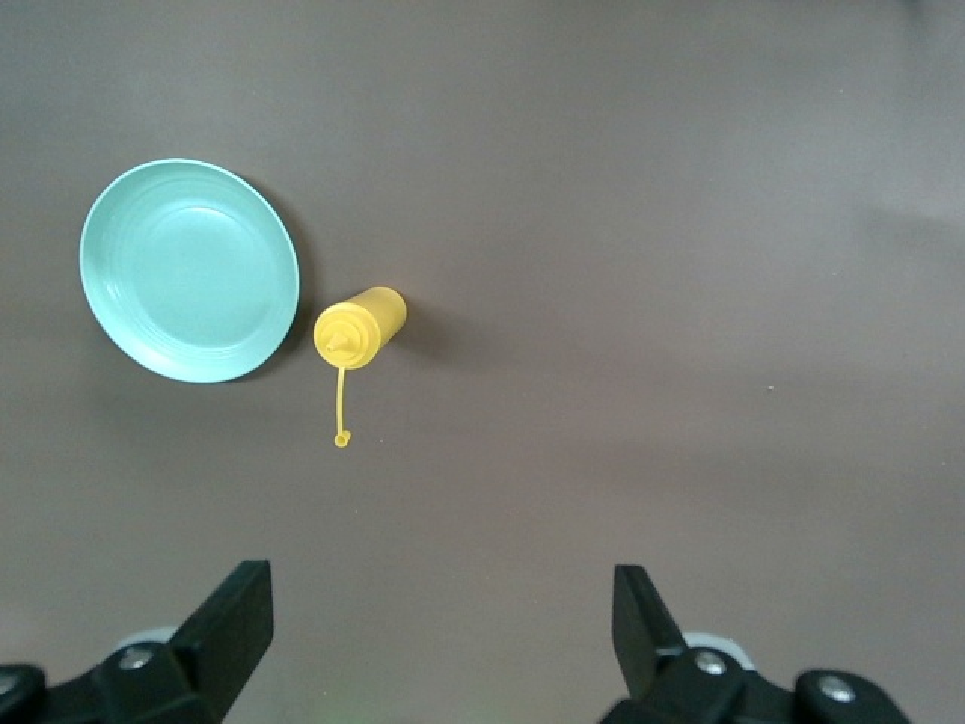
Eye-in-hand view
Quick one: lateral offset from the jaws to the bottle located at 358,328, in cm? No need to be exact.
Left 7 cm
